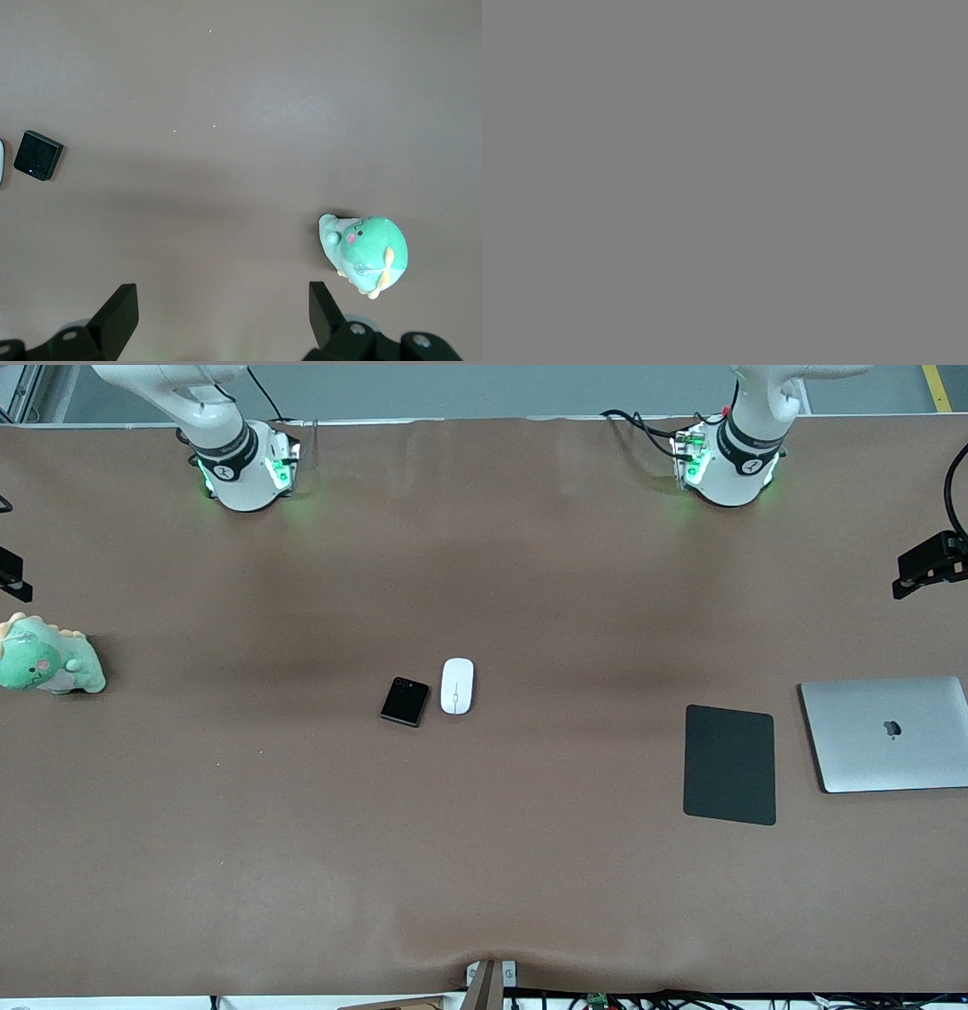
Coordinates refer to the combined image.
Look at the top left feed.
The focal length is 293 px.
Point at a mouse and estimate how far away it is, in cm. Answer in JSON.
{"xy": [1, 161], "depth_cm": 59.1}
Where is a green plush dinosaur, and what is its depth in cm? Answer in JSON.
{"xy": [367, 252], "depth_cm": 45.5}
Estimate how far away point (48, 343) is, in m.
0.102
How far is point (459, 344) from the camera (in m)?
0.667
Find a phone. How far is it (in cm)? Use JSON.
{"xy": [38, 155], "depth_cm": 58.3}
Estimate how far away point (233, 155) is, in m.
0.598
